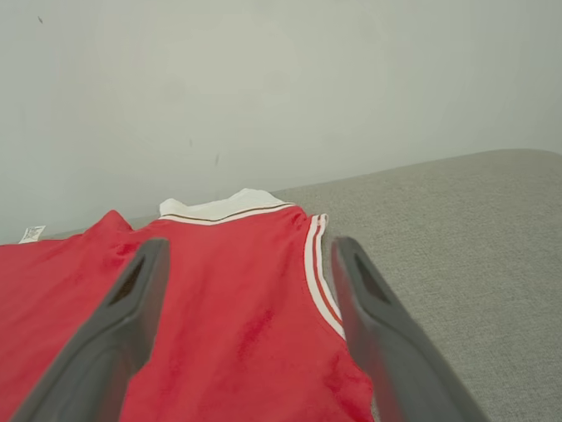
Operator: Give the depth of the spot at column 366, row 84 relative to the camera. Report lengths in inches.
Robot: 23.5
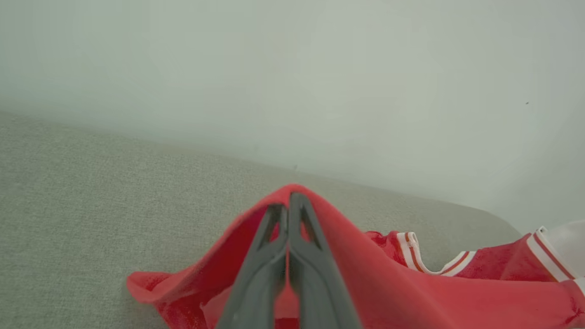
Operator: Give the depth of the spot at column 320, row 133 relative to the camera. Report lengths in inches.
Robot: 22.9
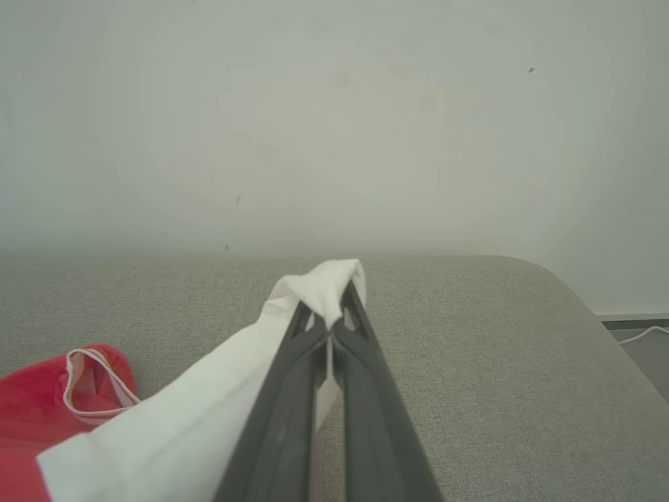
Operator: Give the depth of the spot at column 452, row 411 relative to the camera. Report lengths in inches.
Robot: 10.7
